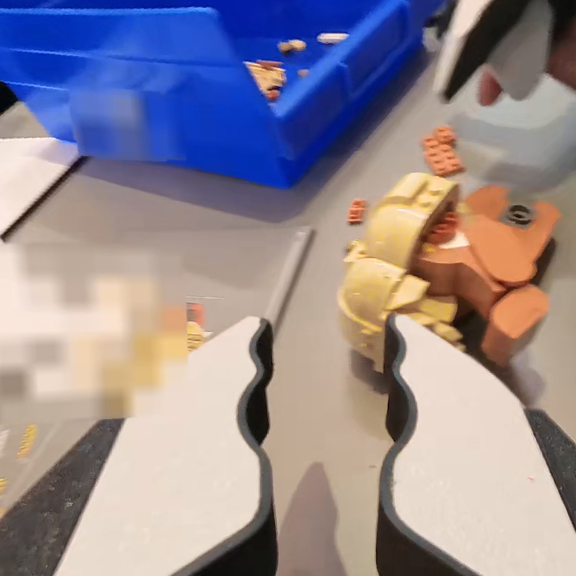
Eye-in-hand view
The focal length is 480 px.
Does the blue bin located at <191, 47> lie farther from the camera than the spot at <81, 552>? True or false?
Answer:
true
Give me the depth of the spot at <523, 380>. Reply in plain English.
Answer:
The camera is 0.176 m from the spot at <523, 380>.
The spot at <491, 423>: less than 0.064 m from camera? True or false?
Answer:
false
